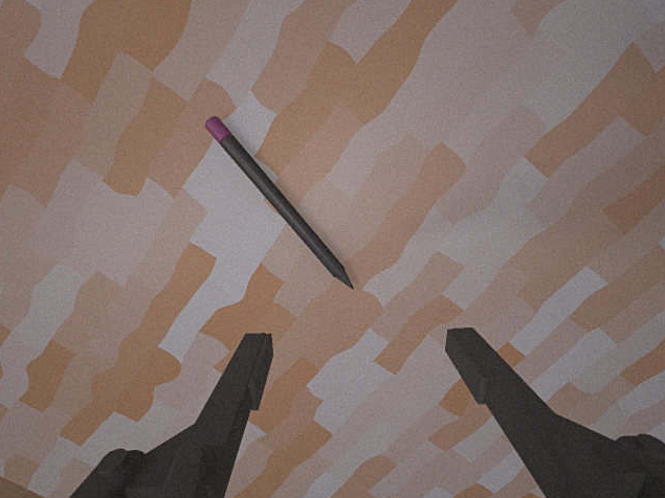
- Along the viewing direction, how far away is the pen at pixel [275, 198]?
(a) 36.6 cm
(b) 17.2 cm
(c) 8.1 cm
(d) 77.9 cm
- (b)
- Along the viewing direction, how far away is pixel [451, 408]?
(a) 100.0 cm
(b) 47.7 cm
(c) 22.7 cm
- (c)
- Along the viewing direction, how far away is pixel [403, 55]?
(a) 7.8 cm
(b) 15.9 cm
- (b)
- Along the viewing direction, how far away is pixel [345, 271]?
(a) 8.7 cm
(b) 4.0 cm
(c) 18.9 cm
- (c)
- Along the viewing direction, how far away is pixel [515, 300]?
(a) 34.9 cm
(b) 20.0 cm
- (b)
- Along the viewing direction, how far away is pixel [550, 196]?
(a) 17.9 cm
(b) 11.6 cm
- (a)
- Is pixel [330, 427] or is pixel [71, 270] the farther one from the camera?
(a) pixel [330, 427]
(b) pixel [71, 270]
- (a)
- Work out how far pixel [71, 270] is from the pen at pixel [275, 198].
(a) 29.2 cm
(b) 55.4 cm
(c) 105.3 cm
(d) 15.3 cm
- (d)
